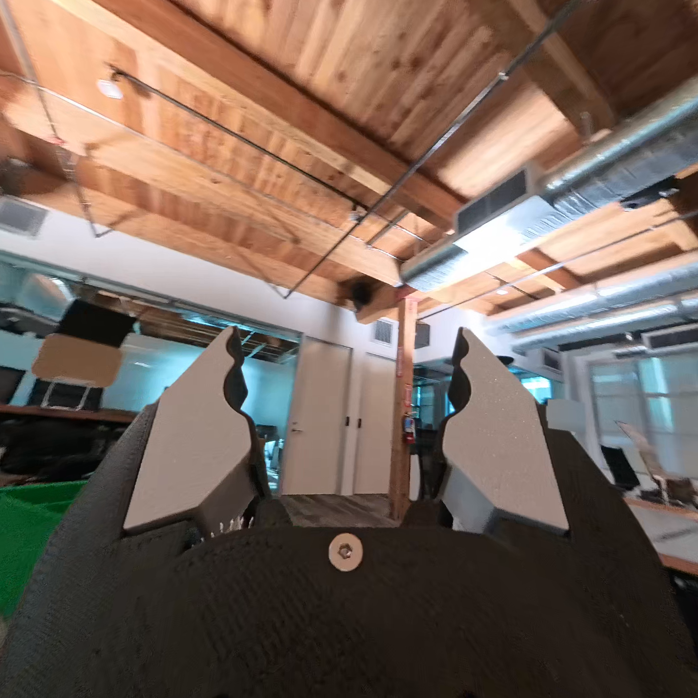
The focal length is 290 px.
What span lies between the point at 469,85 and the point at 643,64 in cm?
109.0

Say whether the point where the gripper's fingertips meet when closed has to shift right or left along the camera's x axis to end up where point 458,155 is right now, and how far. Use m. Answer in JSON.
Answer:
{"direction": "right", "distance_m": 1.006}

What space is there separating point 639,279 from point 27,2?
5.850 meters

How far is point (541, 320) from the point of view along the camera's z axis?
14.180 ft

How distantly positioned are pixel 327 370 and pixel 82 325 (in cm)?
356.1

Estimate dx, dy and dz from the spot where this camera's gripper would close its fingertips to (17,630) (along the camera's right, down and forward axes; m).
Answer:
(-0.051, 0.057, -0.108)

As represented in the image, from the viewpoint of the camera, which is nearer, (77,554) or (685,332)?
(77,554)

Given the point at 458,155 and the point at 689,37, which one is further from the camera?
the point at 458,155

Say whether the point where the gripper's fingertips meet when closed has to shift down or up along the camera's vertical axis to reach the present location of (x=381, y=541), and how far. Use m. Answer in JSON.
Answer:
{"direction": "down", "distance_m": 0.047}

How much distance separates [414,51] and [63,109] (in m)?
2.957

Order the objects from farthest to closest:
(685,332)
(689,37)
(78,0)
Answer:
(685,332) → (689,37) → (78,0)

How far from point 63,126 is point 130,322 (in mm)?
2299

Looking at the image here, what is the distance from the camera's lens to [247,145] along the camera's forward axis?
9.242 ft

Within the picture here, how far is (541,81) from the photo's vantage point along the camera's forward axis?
5.855 feet

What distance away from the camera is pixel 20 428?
4.762 feet

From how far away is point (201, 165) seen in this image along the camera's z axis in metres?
3.049

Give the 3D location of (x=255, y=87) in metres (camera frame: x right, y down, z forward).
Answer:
(-0.670, -1.876, 2.103)

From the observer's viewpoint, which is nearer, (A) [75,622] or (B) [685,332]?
(A) [75,622]

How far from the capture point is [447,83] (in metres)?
2.169

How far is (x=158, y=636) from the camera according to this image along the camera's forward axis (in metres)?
0.041

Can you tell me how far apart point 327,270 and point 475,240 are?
2.741m

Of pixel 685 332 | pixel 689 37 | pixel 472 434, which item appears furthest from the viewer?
pixel 685 332

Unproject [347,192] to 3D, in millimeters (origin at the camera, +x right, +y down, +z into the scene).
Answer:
(-22, -1733, 3235)

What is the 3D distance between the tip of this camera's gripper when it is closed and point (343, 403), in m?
4.887

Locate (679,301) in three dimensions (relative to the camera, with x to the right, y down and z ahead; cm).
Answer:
(401.8, -58.1, 355.9)

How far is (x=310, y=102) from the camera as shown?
233.5 centimetres

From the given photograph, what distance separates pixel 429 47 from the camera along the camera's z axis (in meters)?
1.980
